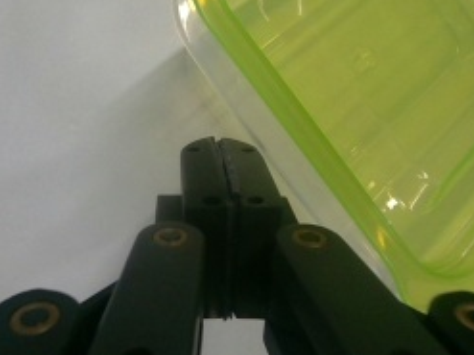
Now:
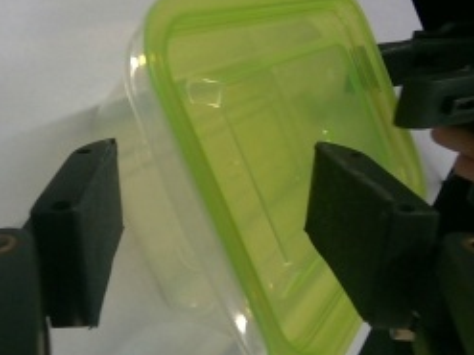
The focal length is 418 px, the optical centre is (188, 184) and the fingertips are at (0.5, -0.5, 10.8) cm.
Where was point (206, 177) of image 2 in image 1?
[291, 109]
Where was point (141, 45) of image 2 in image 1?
out of view
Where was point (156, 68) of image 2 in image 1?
[208, 5]
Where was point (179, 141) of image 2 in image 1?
[251, 80]
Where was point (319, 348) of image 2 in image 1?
[472, 266]
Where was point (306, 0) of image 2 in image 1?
out of view
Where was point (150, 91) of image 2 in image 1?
[208, 33]
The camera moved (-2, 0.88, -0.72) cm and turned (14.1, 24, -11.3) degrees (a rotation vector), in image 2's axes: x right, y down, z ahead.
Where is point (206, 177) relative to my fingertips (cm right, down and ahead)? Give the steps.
Match in image 1: (291, 109)
Lens distortion: small
Corrected for the turn = (291, 109) rotated by (-14.1, -24, 11.3) degrees = (115, 218)
Disparity in x = 115 - 206 = -91 px
Pixels from centre = 115 - 188 = -73 px
Depth = (focal length · move right - pixels from centre · move ahead) / disparity = (418 · (-2) - (-73) · (-0.72)) / (-91) = (-836 - 52.56) / (-91) = -888.56 / (-91) = 9.8 cm
Right of the camera = (x - centre x) · depth / focal length = (206 - 188) · 9.8 / 418 = 0.4 cm
Down from the camera = (y - centre y) · depth / focal length = (177 - 184) · 9.8 / 418 = -0.2 cm
Offset = (right, down, depth) - fingertips = (0.4, -0.2, 9.8) - (0.5, -0.5, 10.8) = (-0.1, 0.3, -1.0) cm
Would the fingertips close on that exact spot? yes
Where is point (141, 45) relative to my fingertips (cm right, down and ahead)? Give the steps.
Match in image 1: out of view, so can't triangulate
Depth by eye ≈ 9.4 cm
Right of the camera = (x - centre x) · depth / focal length = (141 - 188) · 9.4 / 418 = -1.1 cm
Down from the camera = (y - centre y) · depth / focal length = (45 - 184) · 9.4 / 418 = -3.1 cm
Offset = (right, down, depth) - fingertips = (-1.1, -3.1, 9.4) - (0.5, -0.5, 10.8) = (-1.6, -2.6, -1.4) cm
Would the fingertips close on that exact spot? no
